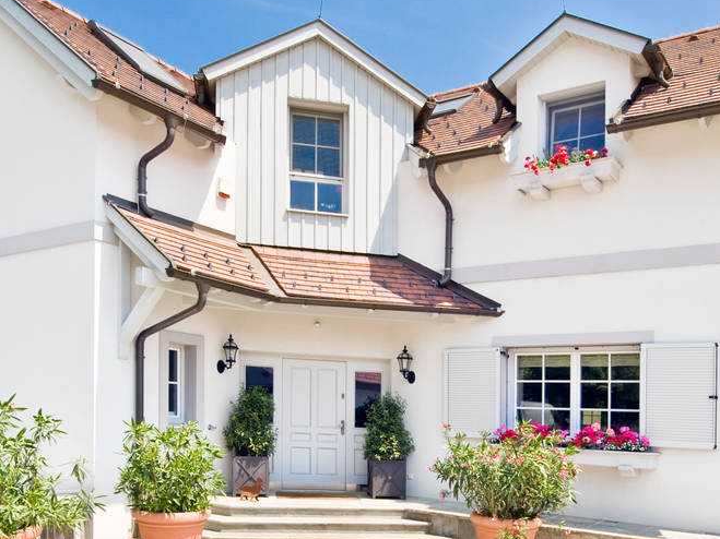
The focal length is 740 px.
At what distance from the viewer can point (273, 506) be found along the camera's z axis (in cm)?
950

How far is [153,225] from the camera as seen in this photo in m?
9.21

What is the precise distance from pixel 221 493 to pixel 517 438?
3886mm

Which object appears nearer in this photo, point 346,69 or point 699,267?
point 699,267

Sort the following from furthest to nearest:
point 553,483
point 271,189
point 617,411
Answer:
1. point 271,189
2. point 617,411
3. point 553,483

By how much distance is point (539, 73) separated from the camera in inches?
417

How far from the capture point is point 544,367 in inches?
400

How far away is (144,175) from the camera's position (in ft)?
31.3

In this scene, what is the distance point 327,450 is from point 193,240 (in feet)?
12.4

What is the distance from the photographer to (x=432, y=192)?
11486 millimetres

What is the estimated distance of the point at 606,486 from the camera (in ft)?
30.6

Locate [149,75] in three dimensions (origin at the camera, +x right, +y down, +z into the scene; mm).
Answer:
(-2902, -2682, 10499)

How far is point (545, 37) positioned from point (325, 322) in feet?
17.2

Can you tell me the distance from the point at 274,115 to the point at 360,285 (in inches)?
116

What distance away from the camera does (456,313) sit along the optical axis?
10428 mm

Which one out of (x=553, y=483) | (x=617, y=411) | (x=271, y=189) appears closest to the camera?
(x=553, y=483)

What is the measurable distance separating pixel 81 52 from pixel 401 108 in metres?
4.77

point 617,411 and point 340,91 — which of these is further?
point 340,91

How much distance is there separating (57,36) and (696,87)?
25.9 ft

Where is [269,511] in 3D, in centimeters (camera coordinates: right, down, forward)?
(-114, 307, 945)

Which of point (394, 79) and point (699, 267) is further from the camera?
point (394, 79)

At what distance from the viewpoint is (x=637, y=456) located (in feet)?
29.2

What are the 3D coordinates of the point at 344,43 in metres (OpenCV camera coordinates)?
(-0.23, -3.49, 11.47)
